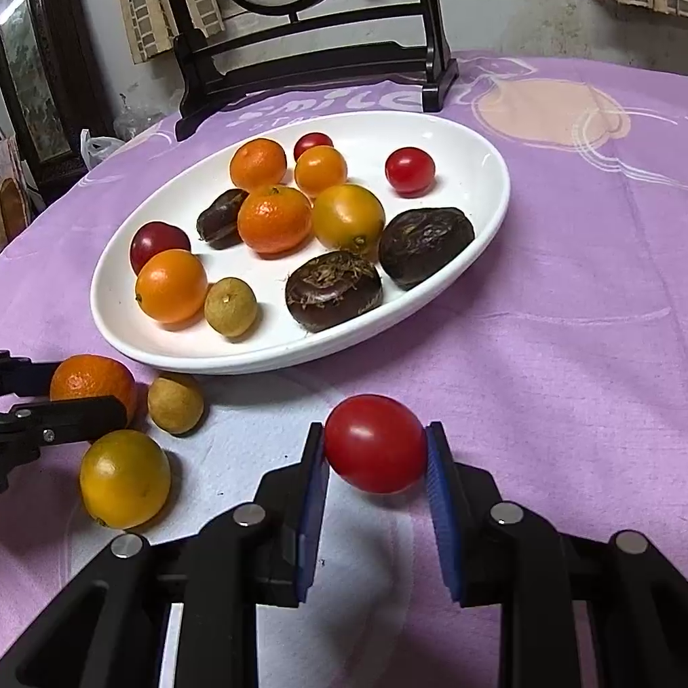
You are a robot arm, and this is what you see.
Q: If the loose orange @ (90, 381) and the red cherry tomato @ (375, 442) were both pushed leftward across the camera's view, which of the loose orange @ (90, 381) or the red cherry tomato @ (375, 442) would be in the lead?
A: the loose orange
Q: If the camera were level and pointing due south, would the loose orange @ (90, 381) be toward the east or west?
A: east
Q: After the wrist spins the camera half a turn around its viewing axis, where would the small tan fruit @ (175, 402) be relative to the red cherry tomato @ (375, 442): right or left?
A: right
